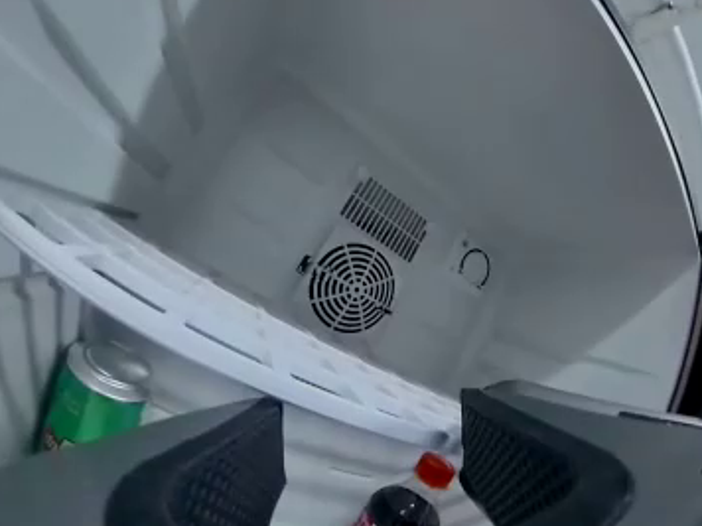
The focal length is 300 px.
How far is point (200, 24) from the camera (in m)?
0.101
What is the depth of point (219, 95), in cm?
17.4
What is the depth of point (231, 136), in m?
0.216
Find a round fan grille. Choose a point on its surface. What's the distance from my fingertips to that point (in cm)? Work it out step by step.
Where the fingertips would meet: at (393, 377), depth ≈ 11.0 cm
Round fan grille: at (351, 286), depth ≈ 24.8 cm
Ahead = object depth − fingertip depth = 24.8 − 11.0 = 13.8 cm
Right of the fingertips ≈ -2.6 cm
Down from the fingertips ≈ -1.5 cm
Total distance = √(ahead² + right² + down²) = √(13.8² + (-2.6)² + (-1.5)²) = 14.1 cm
